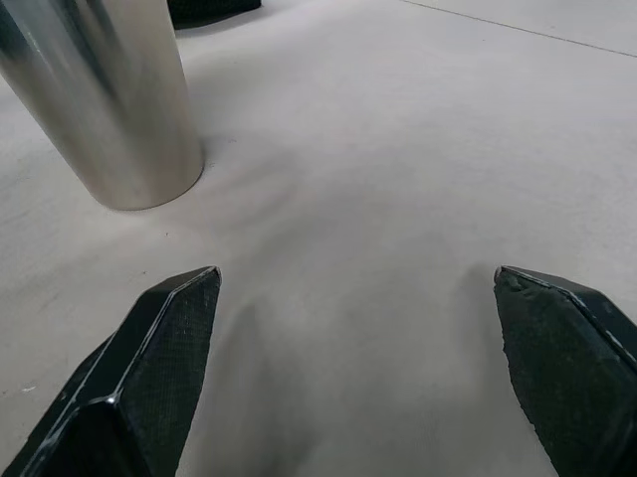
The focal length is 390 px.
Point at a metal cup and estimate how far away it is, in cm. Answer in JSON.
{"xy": [92, 65], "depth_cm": 11.5}
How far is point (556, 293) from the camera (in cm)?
7.4
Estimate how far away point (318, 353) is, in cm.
10.9
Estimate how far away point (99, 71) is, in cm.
11.7
